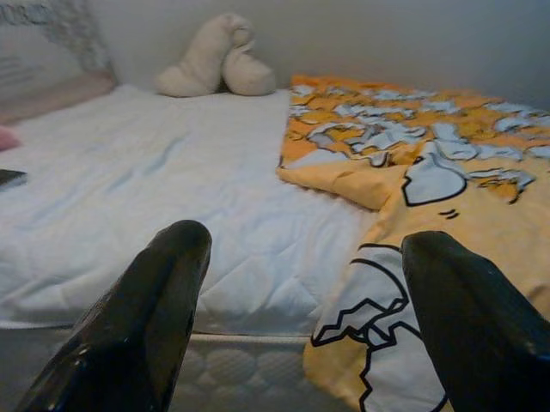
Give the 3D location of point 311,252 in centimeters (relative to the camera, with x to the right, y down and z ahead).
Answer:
(4.7, 6.3, 48.6)

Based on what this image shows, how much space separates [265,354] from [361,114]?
82.8cm

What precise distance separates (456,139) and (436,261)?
34.82 inches

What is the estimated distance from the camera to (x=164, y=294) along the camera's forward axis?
2.64 inches

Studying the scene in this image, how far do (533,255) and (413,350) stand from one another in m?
0.18

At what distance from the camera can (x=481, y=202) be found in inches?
18.40

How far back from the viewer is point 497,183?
1.973ft

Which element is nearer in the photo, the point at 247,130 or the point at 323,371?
the point at 323,371

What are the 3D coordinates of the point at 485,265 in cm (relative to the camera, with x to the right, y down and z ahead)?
(4.4, 1.2, 7.4)

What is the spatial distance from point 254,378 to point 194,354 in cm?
8.7

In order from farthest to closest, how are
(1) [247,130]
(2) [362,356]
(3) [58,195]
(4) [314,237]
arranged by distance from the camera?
(1) [247,130] → (3) [58,195] → (4) [314,237] → (2) [362,356]

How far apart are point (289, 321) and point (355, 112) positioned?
823 millimetres

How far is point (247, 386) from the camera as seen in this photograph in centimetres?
47.3

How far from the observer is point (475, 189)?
49.2 centimetres

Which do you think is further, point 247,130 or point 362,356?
point 247,130

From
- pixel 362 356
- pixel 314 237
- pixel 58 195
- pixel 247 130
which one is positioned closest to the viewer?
pixel 362 356

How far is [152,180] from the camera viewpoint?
67.4cm

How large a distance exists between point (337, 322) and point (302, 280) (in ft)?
0.22

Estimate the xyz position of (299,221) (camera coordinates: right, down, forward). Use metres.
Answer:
(0.034, 0.021, 0.538)

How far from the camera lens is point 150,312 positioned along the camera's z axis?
6.2cm

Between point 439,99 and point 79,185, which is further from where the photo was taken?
point 439,99

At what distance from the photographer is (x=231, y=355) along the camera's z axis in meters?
0.46

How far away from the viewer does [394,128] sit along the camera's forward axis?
0.92m
